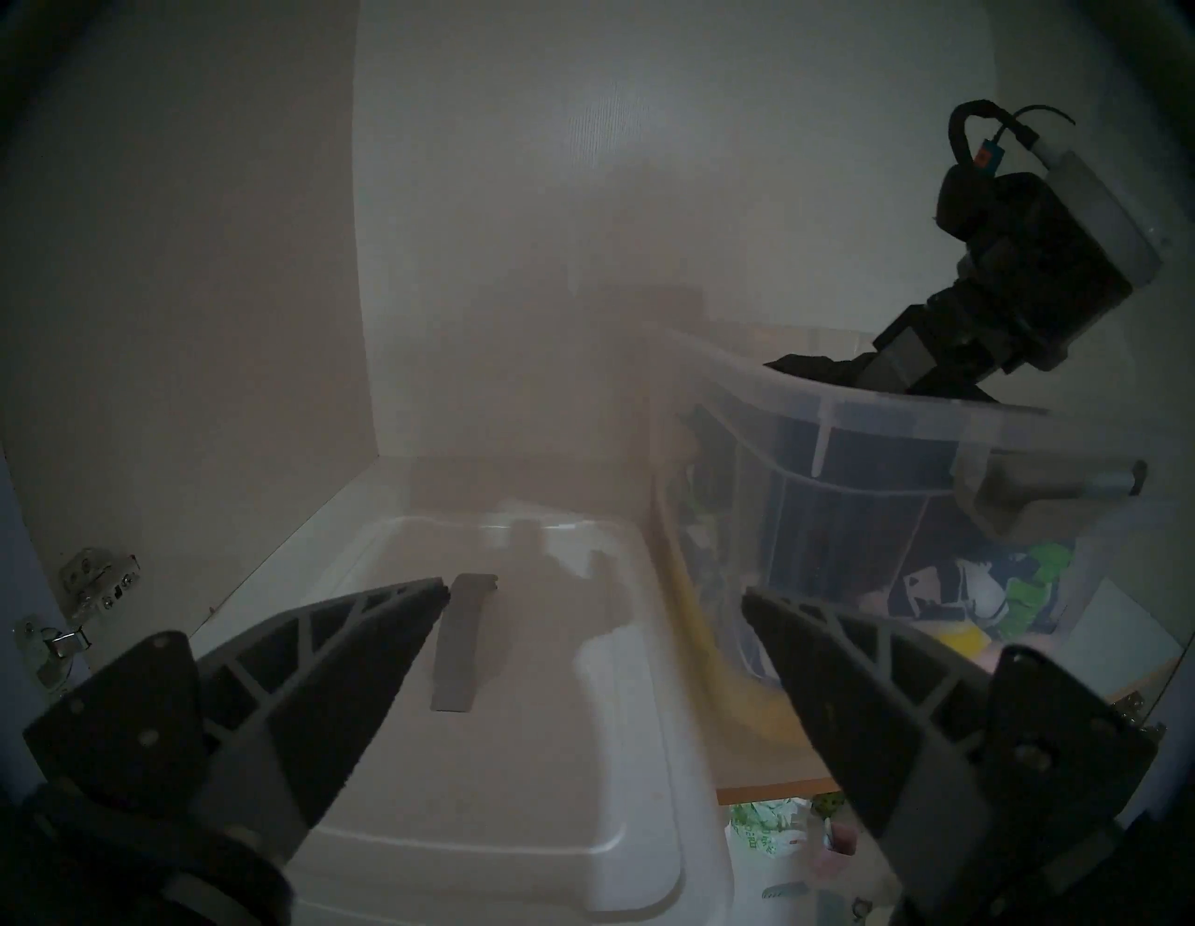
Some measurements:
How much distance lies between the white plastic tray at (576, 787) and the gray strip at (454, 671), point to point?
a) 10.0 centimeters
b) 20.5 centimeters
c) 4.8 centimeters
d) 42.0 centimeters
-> a
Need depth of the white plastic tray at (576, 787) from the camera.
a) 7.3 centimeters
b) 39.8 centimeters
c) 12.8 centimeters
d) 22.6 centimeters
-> d
